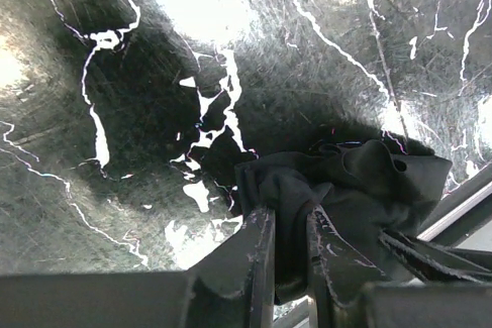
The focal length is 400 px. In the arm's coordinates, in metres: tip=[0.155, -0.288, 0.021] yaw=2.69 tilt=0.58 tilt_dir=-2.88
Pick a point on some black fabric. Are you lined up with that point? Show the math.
Black fabric: pixel (372, 189)
Spot straight below the gripper: (281, 192)
Error right in the image ≈ 0.034 m
Error up in the image ≈ 0.001 m
Image right, in the arm's axes = (cos(yaw), sin(yaw)) = (cos(2.69), sin(2.69)) = (-0.900, 0.436)
Image up, in the arm's axes = (-sin(yaw), cos(yaw)) = (-0.436, -0.900)
Move = error right × image right + error up × image up = 0.034 × (-0.900, 0.436) + 0.001 × (-0.436, -0.900) = (-0.031, 0.014) m
New position = tip + move = (0.155, -0.288) + (-0.031, 0.014) = (0.124, -0.274) m
Distance to move = √((-0.031)² + 0.014²) = 0.034 m
Lined up (within 0.02 m)? 0.034 ≥ 0.02, so no
